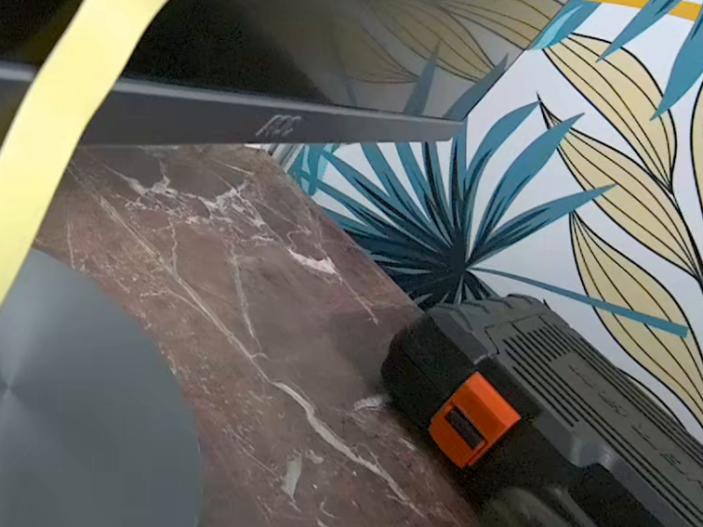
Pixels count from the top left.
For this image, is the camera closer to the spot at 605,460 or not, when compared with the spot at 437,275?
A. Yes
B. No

A. Yes

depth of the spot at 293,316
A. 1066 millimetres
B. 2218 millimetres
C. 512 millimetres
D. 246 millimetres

C. 512 millimetres

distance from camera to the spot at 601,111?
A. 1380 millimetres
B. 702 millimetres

B. 702 millimetres

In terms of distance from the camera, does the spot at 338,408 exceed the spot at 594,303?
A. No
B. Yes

A. No

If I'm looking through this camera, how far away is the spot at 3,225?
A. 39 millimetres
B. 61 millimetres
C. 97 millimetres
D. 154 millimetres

C. 97 millimetres

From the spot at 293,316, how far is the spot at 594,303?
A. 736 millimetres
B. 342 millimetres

B. 342 millimetres

